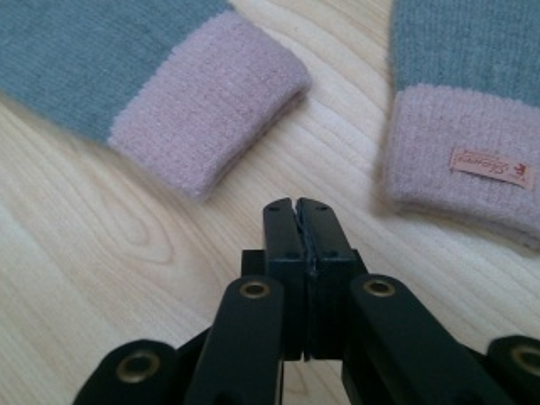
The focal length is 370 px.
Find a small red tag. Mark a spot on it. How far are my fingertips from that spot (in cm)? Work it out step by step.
Where the fingertips would meet: at (293, 223), depth ~ 11.2 cm
Small red tag: at (486, 164), depth ~ 14.5 cm
Forward = object depth - fingertip depth = 14.5 - 11.2 = 3.3 cm
Right of the fingertips ~ 8.0 cm
Down from the fingertips ~ -2.2 cm
Distance = sqrt(forward**2 + right**2 + down**2) = sqrt(3.3**2 + 8.0**2 + (-2.2)**2) = 8.9 cm
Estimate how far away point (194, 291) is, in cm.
15.3
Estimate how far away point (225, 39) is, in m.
0.163
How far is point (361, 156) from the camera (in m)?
0.165
